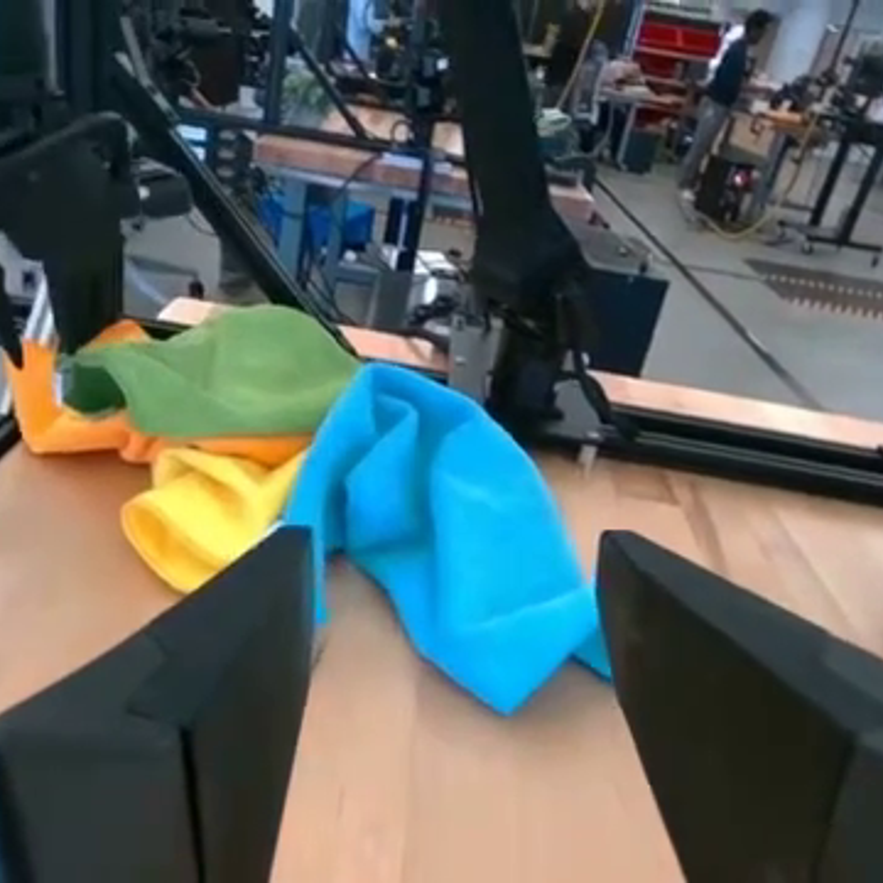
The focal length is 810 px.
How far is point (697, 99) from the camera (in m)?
4.996
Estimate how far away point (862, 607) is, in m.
0.516
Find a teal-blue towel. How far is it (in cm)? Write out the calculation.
Pixel: (420, 499)
Edge pixels: (401, 617), (519, 448)
Size in the image = sqrt((519 - 401)^2 + (617 - 448)^2) = 206 px
Physical size ≈ 12.5 cm
Distance from the camera = focal length * physical size / size in the image = 810 * 12.5 / 206 = 49.2 cm
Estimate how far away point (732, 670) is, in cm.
6.9
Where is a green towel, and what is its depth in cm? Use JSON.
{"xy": [246, 376], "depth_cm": 52.2}
